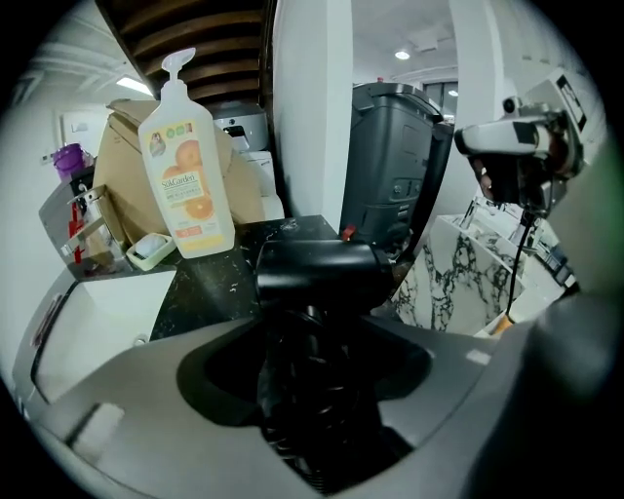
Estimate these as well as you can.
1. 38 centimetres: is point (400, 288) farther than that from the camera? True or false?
True
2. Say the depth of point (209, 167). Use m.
0.161 metres from the camera.
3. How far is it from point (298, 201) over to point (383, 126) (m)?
~0.679 metres
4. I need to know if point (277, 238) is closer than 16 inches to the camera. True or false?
True
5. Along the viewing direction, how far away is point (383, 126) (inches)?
The camera is 19.9 inches from point (383, 126).
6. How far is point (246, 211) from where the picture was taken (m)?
It's 0.356 metres away.
